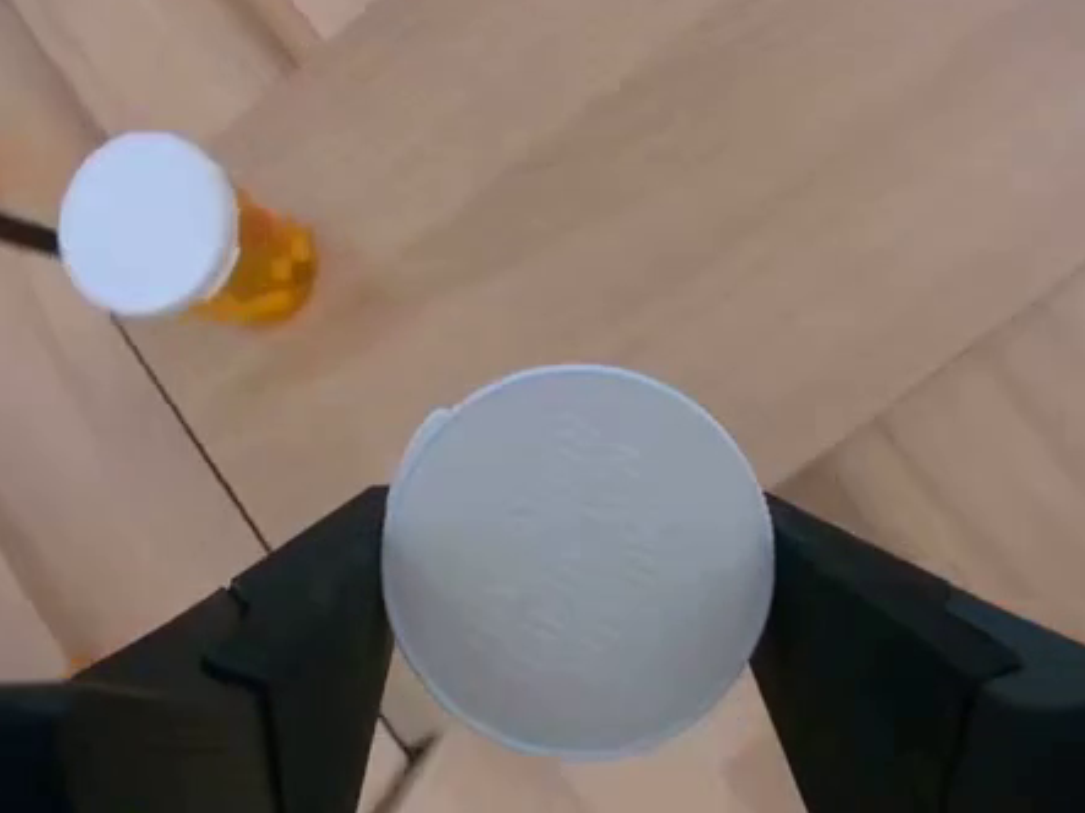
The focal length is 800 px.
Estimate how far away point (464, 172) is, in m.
0.248
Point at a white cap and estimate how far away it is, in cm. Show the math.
Pixel: (581, 535)
Edge pixels: (578, 366), (578, 757)
Span in pixels = 757 - 366 = 391 px
Actual span: about 4.4 cm
Distance = focal length * actual span / span in pixels = 800 * 4.4 / 391 = 9.0 cm
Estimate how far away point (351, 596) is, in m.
0.079
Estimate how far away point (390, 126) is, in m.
0.252
